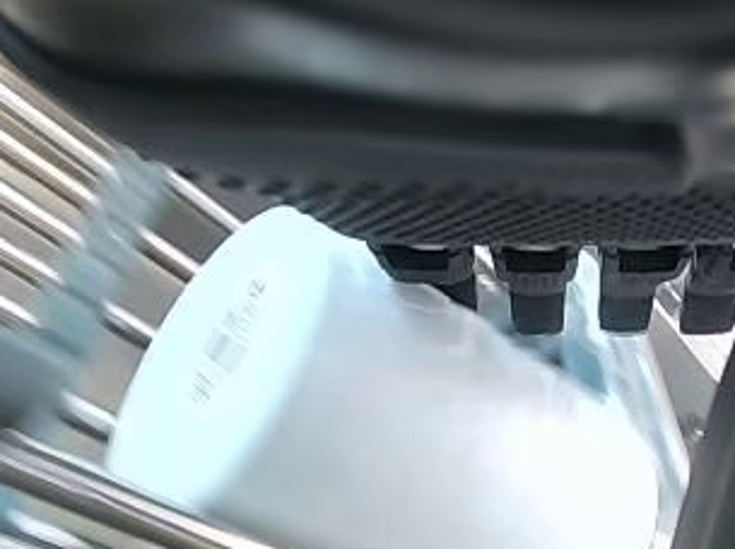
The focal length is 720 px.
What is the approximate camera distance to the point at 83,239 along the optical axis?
0.497ft

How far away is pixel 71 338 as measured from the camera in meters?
0.14

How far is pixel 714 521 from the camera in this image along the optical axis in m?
0.05

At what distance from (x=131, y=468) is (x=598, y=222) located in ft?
0.40

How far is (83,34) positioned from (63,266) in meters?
0.10

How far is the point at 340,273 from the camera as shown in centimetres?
13.7

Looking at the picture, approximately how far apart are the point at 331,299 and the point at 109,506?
4.9cm

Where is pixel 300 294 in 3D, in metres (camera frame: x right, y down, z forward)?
(-0.011, 0.004, 0.138)

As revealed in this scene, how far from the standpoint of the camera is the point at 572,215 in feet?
0.23

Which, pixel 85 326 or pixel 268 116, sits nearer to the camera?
pixel 268 116

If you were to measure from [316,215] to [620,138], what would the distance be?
3.8 centimetres

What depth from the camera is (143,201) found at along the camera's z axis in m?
0.17

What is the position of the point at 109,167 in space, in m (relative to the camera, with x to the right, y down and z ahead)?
(-0.048, -0.019, 0.164)

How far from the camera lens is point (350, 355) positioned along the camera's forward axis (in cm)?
13.5

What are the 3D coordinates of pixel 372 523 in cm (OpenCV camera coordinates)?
(0.0, 4.7, 13.5)

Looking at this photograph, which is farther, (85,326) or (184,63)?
(85,326)

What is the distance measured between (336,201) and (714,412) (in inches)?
1.64

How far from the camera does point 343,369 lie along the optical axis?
0.438 feet

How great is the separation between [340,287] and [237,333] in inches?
1.17

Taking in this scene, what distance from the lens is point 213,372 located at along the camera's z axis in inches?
6.11
